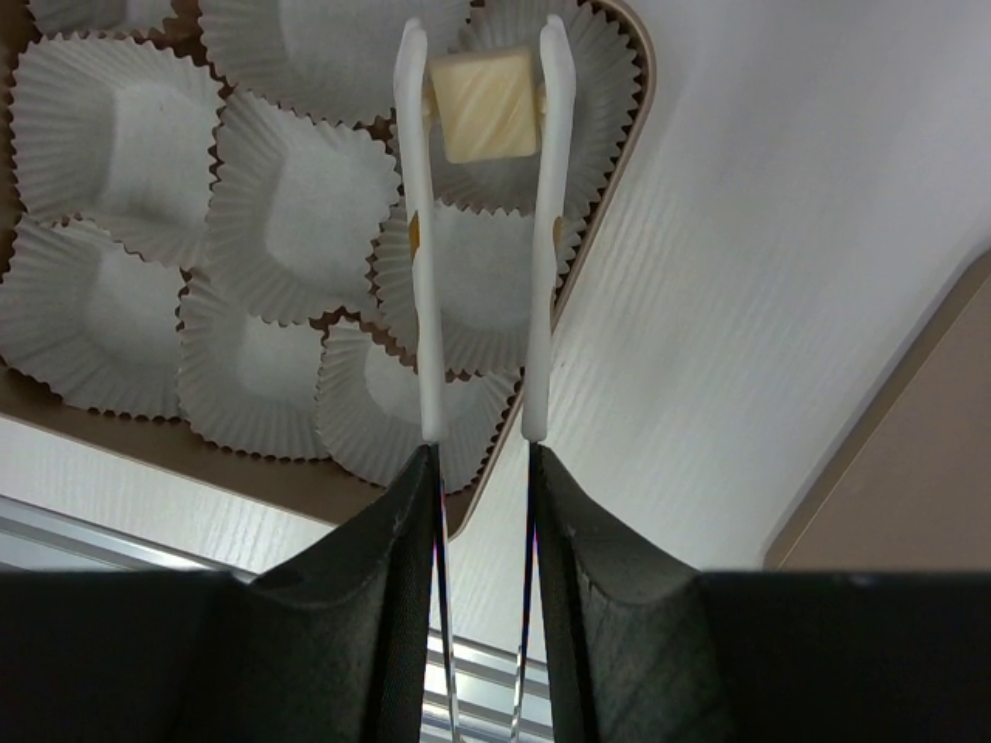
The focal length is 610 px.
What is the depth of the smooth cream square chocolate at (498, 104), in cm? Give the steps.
True size: about 2.2 cm
Edges: (439, 111), (534, 100)
Size in pixels = sqrt((534 - 439)^2 + (111 - 100)^2) = 96 px
Distance from the camera = focal length * true size / size in pixels = 610 * 2.2 / 96 = 14.0 cm
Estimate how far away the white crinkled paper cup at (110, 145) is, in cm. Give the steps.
True size: about 6.1 cm
Edges: (101, 226), (123, 39)
Size in pixels = sqrt((123 - 101)^2 + (226 - 39)^2) = 188 px
Distance from the camera = focal length * true size / size in pixels = 610 * 6.1 / 188 = 19.8 cm
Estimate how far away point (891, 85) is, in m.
0.20
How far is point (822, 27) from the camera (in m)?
0.20
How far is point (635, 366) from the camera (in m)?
0.25
